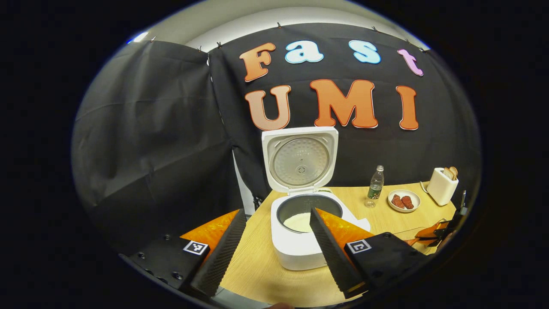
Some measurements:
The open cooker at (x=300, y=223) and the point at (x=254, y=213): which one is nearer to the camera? open cooker at (x=300, y=223)
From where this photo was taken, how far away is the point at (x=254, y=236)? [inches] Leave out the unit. 17.1
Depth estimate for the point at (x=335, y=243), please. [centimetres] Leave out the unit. 7.1
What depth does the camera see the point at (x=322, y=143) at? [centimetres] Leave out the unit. 39.7
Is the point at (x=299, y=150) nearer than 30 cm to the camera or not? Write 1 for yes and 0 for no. 0
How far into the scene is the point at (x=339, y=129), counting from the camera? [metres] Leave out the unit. 0.672
